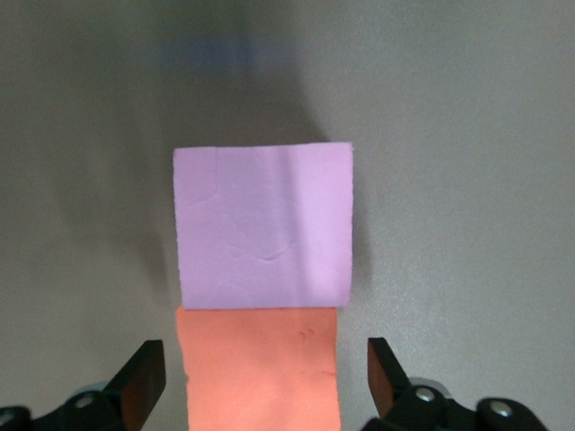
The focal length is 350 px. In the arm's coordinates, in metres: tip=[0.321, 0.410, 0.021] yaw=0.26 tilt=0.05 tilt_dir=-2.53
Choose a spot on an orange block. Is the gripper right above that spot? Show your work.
Orange block: at (259, 368)
Spot straight below the gripper: (266, 343)
Error right in the image ≈ 0.001 m
Error up in the image ≈ 0.006 m (measured parallel to the ground, though from here the point appears below the landing spot)
Image right, in the arm's axes = (cos(yaw), sin(yaw)) = (cos(0.26), sin(0.26)) = (0.966, 0.257)
Image up, in the arm's axes = (-sin(yaw), cos(yaw)) = (-0.257, 0.966)
Move = error right × image right + error up × image up = 0.001 × (0.966, 0.257) + 0.006 × (-0.257, 0.966) = (-0.001, 0.006) m
Target = tip + move = (0.321, 0.410) + (-0.001, 0.006) = (0.320, 0.416) m
Distance to move = √((-0.001)² + 0.006²) = 0.006 m
Lined up (within 0.02 m)? 0.006 < 0.02, so yes
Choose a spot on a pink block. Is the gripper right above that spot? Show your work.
Pink block: at (263, 224)
Spot straight below the gripper: (266, 343)
Error right in the image ≈ 0.003 m
Error up in the image ≈ 0.062 m
Image right, in the arm's axes = (cos(yaw), sin(yaw)) = (cos(0.26), sin(0.26)) = (0.966, 0.257)
Image up, in the arm's axes = (-sin(yaw), cos(yaw)) = (-0.257, 0.966)
Move = error right × image right + error up × image up = 0.003 × (0.966, 0.257) + 0.062 × (-0.257, 0.966) = (-0.013, 0.061) m
Target = tip + move = (0.321, 0.410) + (-0.013, 0.061) = (0.308, 0.471) m
Distance to move = √((-0.013)² + 0.061²) = 0.062 m
Lined up (within 0.02 m)? 0.062 ≥ 0.02, so no
